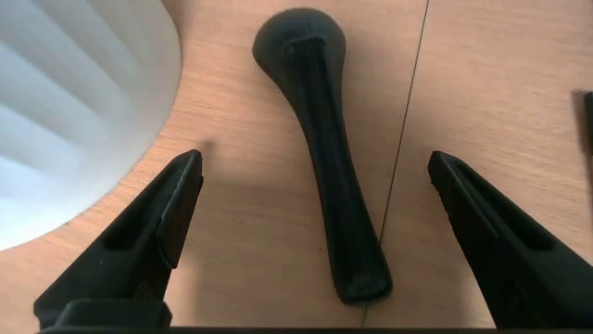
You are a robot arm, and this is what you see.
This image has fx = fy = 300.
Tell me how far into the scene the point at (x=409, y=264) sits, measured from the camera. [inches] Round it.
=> 6 inches
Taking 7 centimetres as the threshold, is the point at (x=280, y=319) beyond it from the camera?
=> Yes
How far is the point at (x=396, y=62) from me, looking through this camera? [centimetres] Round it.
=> 19 centimetres
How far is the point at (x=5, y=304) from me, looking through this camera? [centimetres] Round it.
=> 14 centimetres
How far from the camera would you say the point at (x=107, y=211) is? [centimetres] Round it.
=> 16 centimetres
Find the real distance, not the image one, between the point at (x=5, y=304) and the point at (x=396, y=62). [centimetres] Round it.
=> 25 centimetres
